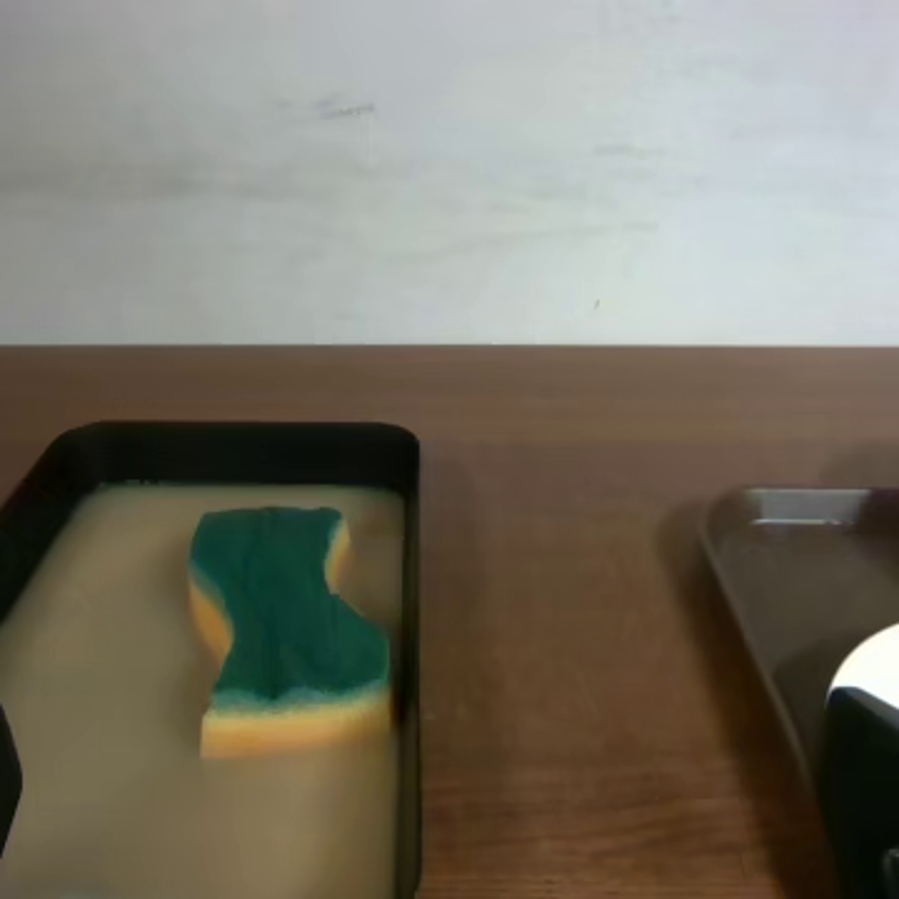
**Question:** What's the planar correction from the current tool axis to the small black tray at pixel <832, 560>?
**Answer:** right 201 mm, down 151 mm

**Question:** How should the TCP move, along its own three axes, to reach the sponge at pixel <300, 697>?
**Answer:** left 42 mm, down 126 mm, forward 142 mm

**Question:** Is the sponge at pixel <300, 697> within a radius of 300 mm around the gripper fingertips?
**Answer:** yep

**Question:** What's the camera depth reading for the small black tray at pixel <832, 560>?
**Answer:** approximately 397 mm

